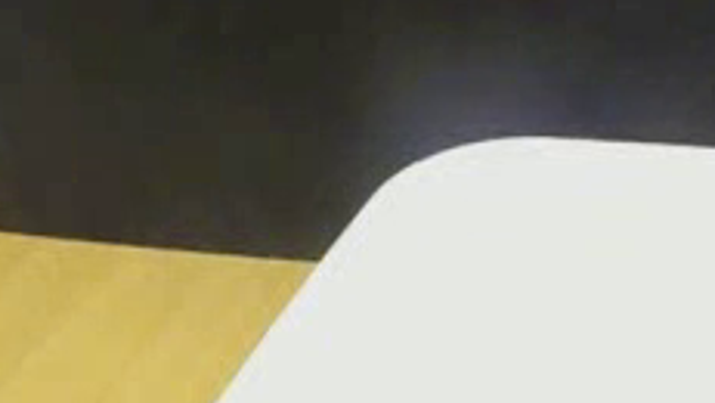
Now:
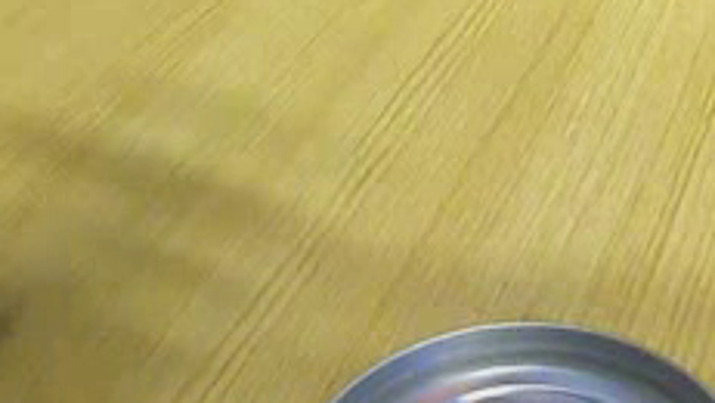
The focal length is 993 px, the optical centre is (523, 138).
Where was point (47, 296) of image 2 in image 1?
out of view
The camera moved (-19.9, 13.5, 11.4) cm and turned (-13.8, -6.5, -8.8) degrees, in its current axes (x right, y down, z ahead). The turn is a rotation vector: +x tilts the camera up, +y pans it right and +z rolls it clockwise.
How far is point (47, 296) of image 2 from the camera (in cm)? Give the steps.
In image 1: out of view, so can't triangulate
Depth ≈ 33.6 cm
